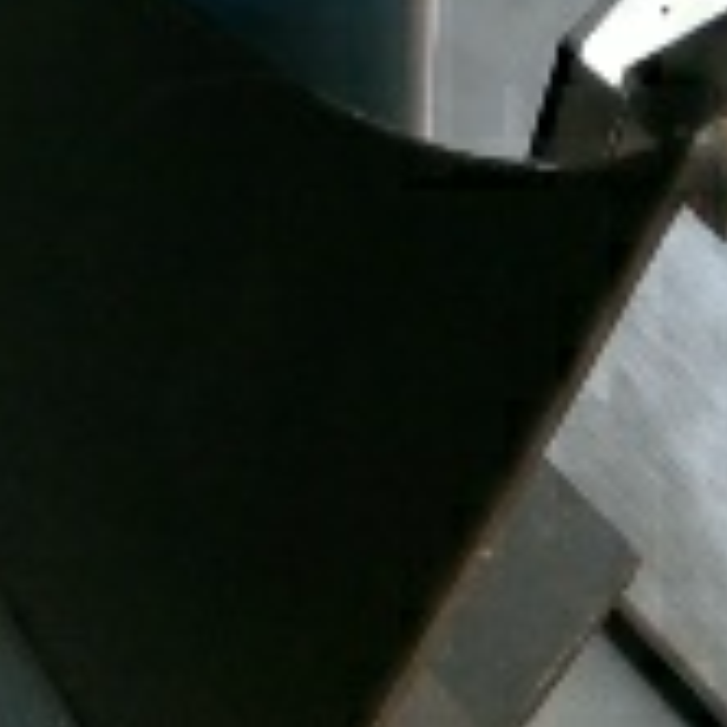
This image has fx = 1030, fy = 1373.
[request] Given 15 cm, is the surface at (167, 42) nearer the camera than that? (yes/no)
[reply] yes
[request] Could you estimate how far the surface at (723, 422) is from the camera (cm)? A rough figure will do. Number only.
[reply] 35
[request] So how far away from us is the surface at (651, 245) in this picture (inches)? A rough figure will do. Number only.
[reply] 4
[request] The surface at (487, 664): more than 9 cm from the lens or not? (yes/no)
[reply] yes
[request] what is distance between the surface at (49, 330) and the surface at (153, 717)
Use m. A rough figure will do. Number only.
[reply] 0.04
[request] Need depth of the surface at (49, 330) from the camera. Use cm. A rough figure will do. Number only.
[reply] 12
